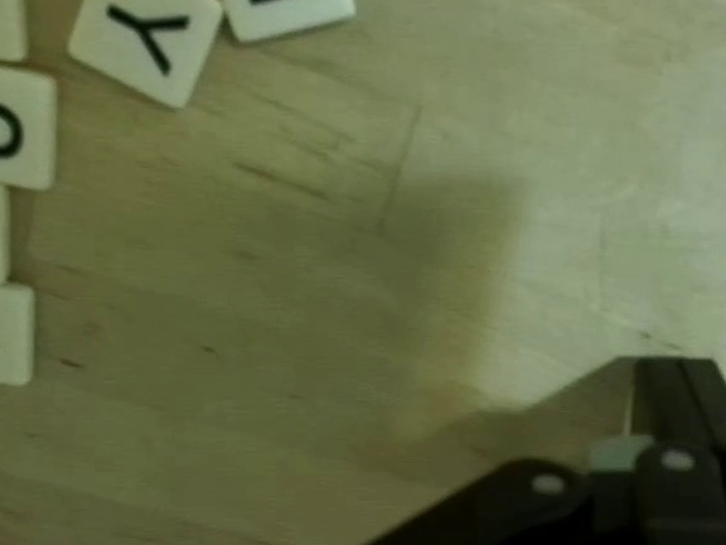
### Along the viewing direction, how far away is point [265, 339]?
17.2cm.

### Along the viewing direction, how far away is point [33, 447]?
18.5cm.

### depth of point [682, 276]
15.9cm.

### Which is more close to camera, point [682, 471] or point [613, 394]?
Point [682, 471].

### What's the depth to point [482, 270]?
16.2cm.

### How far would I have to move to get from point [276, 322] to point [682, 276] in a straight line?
7.3cm.

